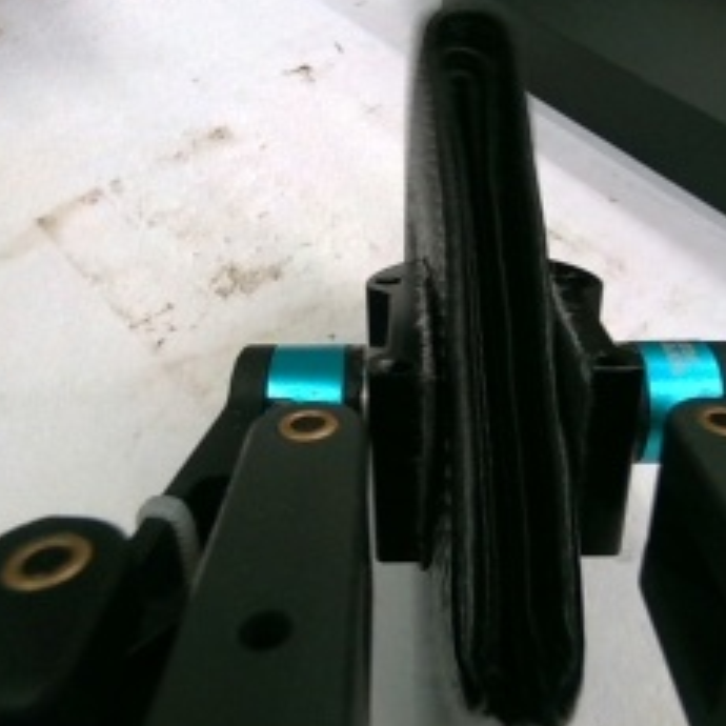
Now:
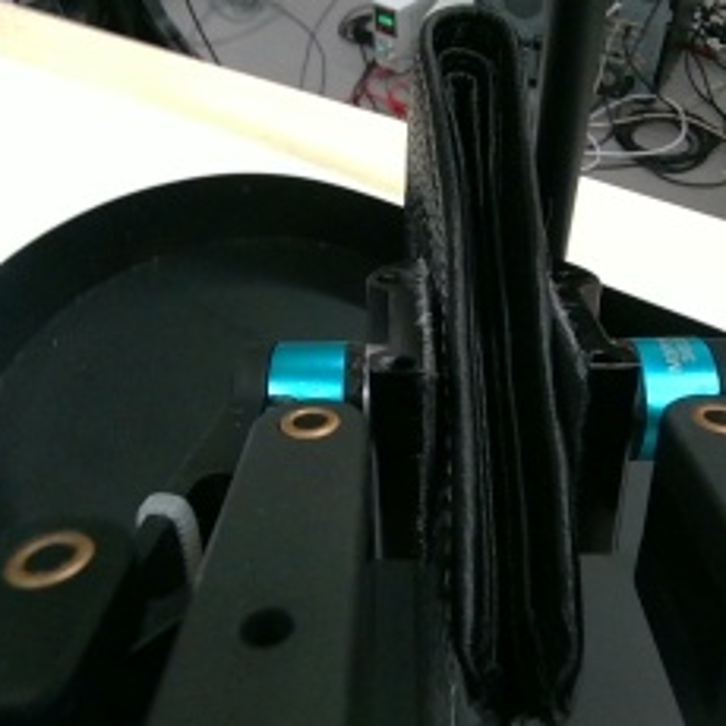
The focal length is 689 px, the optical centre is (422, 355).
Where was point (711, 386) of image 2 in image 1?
on the gripper
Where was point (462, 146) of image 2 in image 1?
moved
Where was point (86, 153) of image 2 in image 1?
out of view
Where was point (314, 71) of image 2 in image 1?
out of view
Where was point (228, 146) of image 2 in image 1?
out of view
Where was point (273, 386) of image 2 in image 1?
on the gripper
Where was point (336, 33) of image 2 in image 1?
out of view
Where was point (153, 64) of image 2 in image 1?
out of view
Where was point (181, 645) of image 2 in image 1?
on the gripper
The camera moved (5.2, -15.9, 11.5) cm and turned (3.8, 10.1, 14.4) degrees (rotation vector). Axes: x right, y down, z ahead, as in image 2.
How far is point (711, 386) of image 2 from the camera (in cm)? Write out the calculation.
Same point in image 1: it moves with the camera, so can't triangulate
Depth ≈ 8.5 cm
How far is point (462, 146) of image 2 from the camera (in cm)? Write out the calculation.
Same point in image 1: it moved, so can't triangulate
Depth ≈ 10.2 cm
